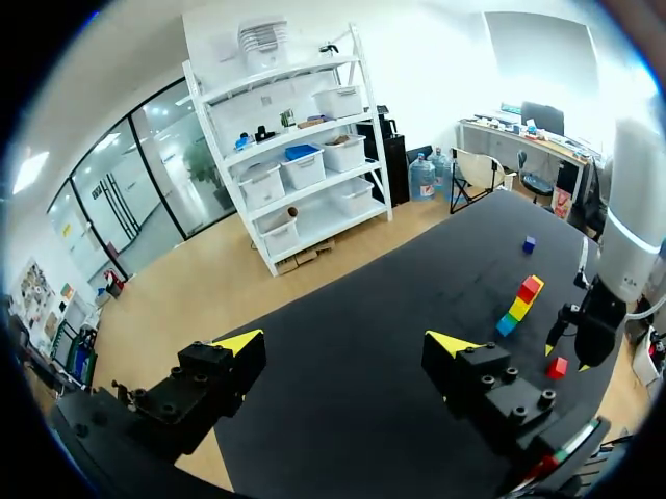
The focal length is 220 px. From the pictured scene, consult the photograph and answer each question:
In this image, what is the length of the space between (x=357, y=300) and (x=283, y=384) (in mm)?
236

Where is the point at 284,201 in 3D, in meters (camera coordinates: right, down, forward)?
(-0.393, -0.358, 1.414)

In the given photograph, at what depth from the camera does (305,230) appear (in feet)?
5.797

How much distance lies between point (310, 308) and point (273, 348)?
125 mm

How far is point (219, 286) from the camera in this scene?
1.706m

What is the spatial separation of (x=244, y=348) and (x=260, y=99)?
6.071ft

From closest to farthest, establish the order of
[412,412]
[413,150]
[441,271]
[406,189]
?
[412,412] < [441,271] < [406,189] < [413,150]

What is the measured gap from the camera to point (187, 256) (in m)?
2.232

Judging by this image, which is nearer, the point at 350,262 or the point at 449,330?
the point at 449,330

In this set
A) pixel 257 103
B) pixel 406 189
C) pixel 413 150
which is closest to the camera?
pixel 257 103

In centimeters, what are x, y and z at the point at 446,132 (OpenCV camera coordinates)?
(133.7, -156.5, 227.4)

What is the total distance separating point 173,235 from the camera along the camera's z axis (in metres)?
2.455

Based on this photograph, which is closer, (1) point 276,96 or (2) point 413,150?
(1) point 276,96

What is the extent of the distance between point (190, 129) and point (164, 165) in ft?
1.892

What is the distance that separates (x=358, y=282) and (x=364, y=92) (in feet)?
5.341

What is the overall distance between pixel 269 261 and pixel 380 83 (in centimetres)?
201.5

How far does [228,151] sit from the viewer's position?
142.8 cm

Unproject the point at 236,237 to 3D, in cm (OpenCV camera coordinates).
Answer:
(-119.6, -18.8, 226.6)

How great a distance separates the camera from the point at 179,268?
2.065m

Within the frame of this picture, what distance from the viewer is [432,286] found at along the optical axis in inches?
17.92

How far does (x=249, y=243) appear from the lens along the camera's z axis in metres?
2.108

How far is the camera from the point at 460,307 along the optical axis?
0.397m

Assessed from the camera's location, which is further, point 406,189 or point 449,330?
point 406,189
